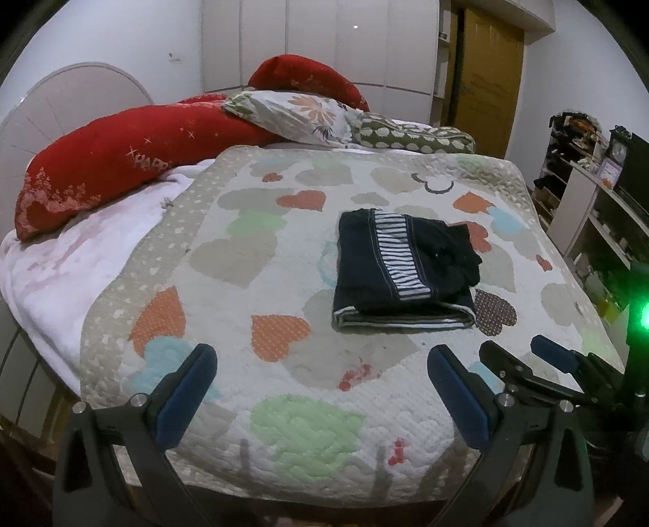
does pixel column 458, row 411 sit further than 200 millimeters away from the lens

no

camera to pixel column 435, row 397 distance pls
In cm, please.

The camera is 19.3 centimeters from pixel column 435, row 397.

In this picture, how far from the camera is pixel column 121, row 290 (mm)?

Looks like 261 millimeters.

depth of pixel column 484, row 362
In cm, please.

15.2 centimeters.

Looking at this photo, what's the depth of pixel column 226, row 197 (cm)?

45.7 centimeters, roughly.

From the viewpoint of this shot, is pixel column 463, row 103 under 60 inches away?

no

